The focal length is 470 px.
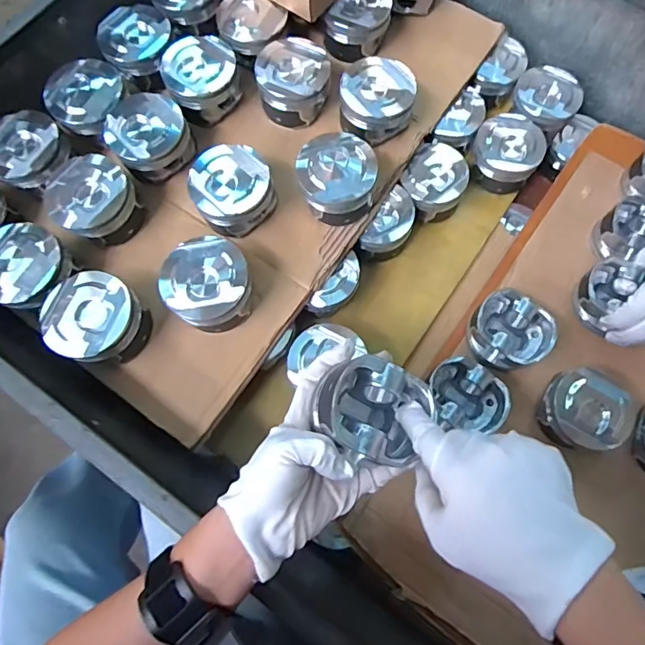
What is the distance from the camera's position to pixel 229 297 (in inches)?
17.82

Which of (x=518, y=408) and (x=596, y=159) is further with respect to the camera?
(x=596, y=159)

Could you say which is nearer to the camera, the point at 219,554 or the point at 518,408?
the point at 219,554

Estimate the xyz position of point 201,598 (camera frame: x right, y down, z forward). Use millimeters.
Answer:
(-82, 186, 338)

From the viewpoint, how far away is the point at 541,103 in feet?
1.90

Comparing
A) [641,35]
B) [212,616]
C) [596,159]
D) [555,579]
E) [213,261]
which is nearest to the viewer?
[555,579]

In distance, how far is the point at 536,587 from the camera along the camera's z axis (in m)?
0.27

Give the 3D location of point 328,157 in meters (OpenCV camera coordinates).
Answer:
(0.007, -0.173, 0.486)

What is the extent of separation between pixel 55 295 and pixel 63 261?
0.04 meters

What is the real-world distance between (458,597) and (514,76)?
62.5 cm

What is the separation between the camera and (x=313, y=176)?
496 mm

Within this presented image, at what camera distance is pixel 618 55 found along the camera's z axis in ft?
1.85

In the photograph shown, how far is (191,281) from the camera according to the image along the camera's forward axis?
1.511ft

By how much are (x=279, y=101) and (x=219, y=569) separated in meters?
0.48

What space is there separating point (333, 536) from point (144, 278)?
345mm

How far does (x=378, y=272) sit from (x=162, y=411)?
0.950 ft

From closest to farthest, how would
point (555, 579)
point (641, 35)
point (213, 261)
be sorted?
point (555, 579) → point (213, 261) → point (641, 35)

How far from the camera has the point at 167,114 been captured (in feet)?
1.72

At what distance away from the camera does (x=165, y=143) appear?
0.52 m

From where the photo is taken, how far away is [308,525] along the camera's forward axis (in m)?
0.36

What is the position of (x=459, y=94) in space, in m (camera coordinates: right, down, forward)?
(0.175, -0.290, 0.578)

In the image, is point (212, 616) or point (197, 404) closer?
point (212, 616)

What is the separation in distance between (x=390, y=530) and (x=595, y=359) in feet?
1.02
